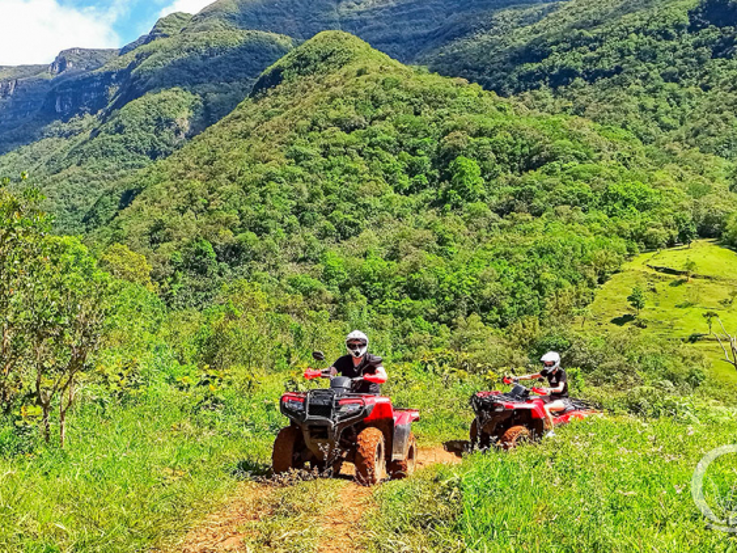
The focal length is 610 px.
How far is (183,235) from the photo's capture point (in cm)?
6959

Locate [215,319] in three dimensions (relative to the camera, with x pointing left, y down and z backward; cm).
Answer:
(653, 181, -2576)

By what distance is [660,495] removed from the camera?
4251 millimetres

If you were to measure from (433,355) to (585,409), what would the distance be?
12213 mm

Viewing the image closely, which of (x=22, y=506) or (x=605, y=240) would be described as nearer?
(x=22, y=506)

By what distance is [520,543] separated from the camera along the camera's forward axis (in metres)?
3.73

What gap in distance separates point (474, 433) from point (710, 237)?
80.7 meters

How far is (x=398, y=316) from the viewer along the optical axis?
181 feet

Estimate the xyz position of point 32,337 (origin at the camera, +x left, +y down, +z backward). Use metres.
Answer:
(4.30, 0.78, -7.68)

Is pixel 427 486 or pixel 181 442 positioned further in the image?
pixel 181 442

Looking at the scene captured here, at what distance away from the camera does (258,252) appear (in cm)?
6742

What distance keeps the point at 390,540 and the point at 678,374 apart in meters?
37.1

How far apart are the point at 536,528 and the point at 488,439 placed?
5183 mm

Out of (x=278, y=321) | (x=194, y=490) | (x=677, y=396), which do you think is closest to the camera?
(x=194, y=490)

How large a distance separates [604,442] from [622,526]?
3.00 m

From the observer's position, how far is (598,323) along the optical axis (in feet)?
176

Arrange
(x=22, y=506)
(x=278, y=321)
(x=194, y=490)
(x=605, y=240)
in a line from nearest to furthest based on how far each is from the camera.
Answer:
(x=22, y=506)
(x=194, y=490)
(x=278, y=321)
(x=605, y=240)

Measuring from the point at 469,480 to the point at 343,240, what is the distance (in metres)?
74.0

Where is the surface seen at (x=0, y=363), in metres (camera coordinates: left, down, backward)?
(5.07, 1.20, -8.27)

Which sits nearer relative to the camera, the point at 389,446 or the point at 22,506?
the point at 22,506

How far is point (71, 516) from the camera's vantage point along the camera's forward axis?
4396mm

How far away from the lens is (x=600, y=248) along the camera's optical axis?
226ft

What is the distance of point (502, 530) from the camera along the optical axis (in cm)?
391
